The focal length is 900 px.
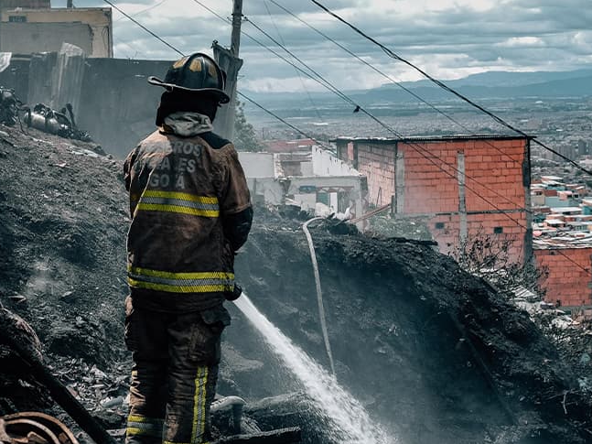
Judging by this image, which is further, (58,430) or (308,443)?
(308,443)

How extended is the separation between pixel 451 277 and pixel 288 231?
7.69 feet

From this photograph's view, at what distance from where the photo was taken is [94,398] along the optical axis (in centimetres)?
608

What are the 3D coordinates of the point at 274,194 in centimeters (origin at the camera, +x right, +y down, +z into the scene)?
(-65, -83, 2747)

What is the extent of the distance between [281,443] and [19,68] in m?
15.2

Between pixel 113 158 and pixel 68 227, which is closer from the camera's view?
pixel 68 227

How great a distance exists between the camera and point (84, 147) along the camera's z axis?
529 inches

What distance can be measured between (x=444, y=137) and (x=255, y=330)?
1617 centimetres

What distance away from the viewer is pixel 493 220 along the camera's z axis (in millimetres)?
24967

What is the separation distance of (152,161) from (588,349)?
11.7 metres

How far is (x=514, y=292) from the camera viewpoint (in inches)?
591

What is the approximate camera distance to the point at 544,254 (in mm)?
23662

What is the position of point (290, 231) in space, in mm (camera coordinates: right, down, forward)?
(-69, 122, 12003)

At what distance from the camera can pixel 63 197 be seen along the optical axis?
9.72 meters

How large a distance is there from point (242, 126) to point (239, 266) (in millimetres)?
34787

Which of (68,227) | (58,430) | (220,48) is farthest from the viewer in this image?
(220,48)

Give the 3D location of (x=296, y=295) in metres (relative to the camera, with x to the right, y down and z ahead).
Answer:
(0.00, 0.86, 10.65)

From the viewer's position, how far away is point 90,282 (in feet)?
26.5

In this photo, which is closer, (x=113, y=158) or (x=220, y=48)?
(x=113, y=158)

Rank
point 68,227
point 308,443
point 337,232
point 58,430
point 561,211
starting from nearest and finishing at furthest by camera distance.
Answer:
point 58,430 → point 308,443 → point 68,227 → point 337,232 → point 561,211

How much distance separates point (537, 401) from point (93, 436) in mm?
5825

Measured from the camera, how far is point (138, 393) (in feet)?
14.9

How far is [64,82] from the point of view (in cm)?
1911
